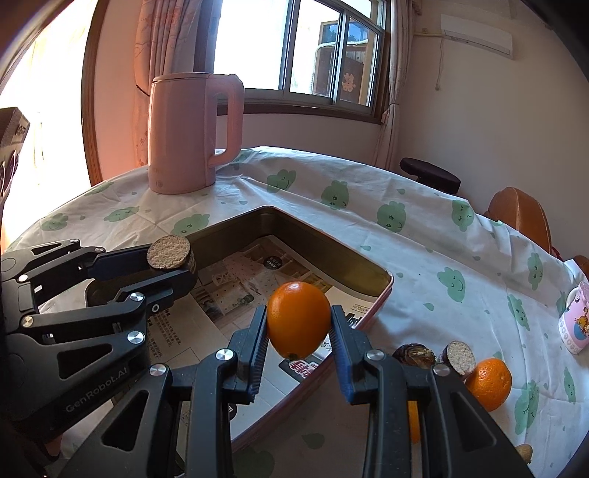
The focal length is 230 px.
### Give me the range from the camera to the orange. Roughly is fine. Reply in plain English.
The orange lies at roughly 0.10 m from the camera.

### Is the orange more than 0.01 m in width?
Yes.

